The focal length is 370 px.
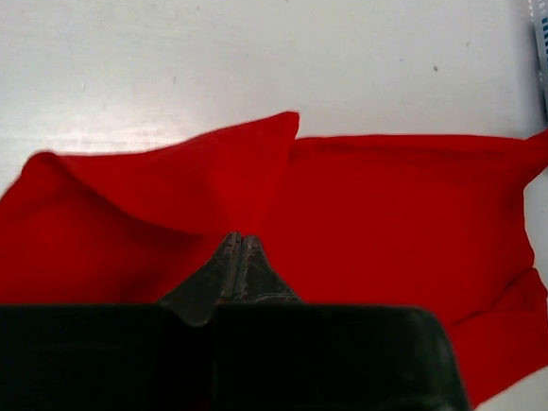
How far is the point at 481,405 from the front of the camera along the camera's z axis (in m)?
0.45

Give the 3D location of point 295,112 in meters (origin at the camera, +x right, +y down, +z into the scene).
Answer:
(0.019, -0.085, 0.340)

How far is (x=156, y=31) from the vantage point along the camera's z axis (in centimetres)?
28.4

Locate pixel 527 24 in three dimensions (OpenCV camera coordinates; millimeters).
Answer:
(359, -257, 535)

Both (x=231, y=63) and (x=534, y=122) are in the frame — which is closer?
(x=231, y=63)

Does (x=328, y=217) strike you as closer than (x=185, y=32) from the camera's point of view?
No

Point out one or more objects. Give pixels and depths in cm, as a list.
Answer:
- red cloth (377,207): 37.8 cm

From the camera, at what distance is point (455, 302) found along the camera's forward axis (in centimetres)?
42.6

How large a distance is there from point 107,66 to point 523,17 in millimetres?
569

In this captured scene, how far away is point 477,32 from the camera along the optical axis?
0.48 m

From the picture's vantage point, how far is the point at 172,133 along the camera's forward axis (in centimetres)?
28.7

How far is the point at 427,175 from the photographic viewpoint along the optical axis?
1.343ft

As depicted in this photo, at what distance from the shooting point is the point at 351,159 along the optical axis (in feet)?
1.20

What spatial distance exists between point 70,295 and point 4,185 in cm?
8.4

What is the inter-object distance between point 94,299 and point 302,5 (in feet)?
1.03

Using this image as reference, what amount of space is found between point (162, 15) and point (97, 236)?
0.589 ft

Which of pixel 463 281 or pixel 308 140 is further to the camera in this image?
pixel 463 281

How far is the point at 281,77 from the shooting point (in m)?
0.34
